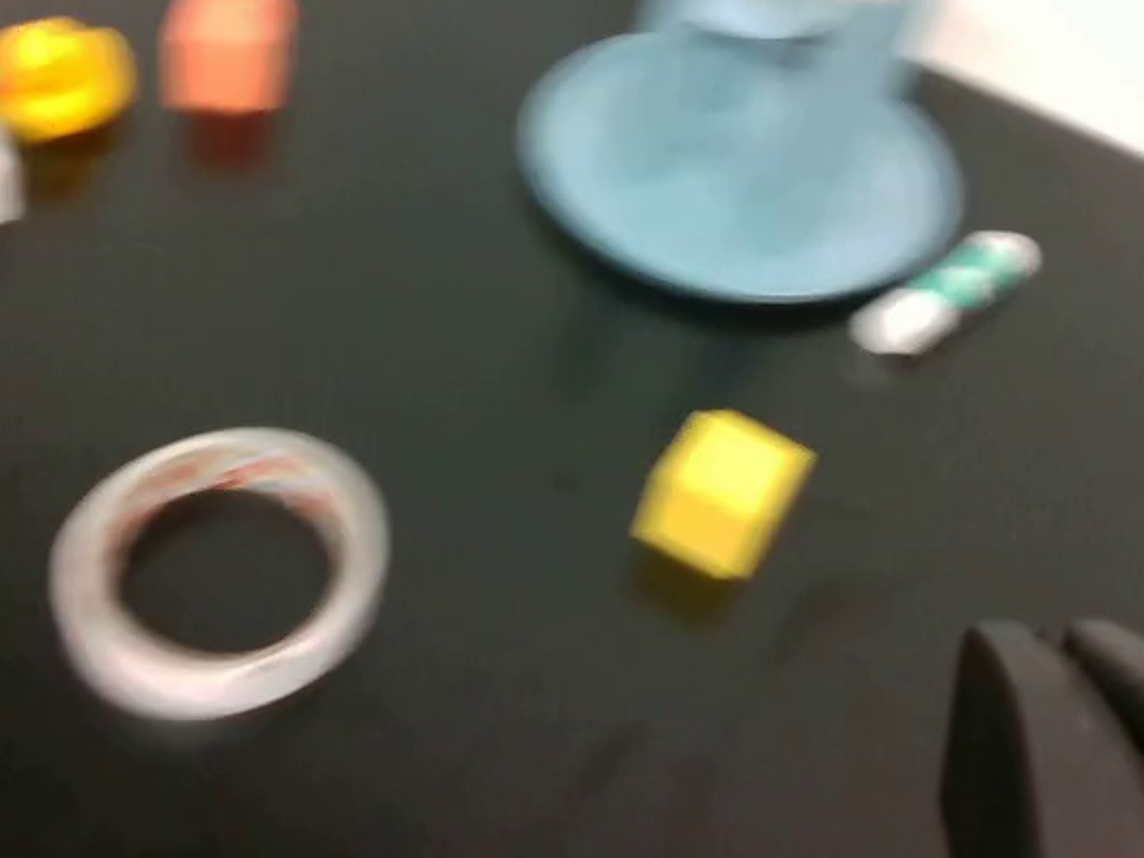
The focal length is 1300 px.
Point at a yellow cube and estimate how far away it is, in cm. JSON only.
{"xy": [729, 479], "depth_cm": 41.1}
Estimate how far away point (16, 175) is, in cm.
50.4
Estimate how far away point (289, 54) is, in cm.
57.8
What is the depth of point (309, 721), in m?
0.375
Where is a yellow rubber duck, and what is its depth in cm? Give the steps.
Location: (57, 76)
Edge pixels: (44, 19), (67, 135)
Size in the image = sqrt((67 - 44)^2 + (135 - 19)^2) = 118 px
Real size ≈ 4.5 cm
Distance = focal length * real size / size in the image = 1300 * 4.5 / 118 = 49.6 cm
